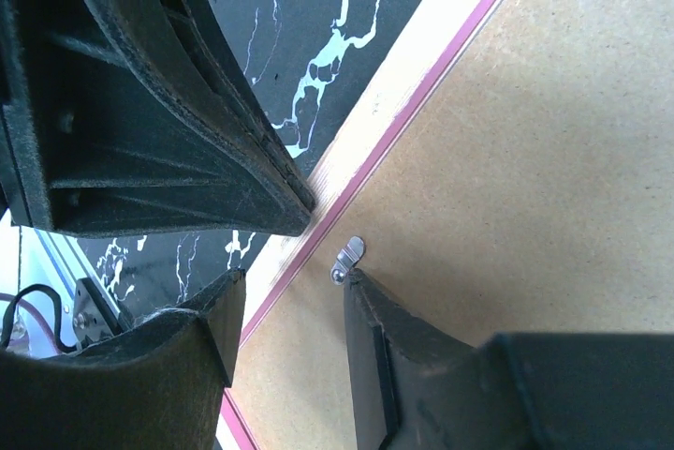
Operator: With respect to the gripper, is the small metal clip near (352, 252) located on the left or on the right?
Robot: I'd say right.
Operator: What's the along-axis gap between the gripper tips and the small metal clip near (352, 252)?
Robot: Approx. 0.008m.
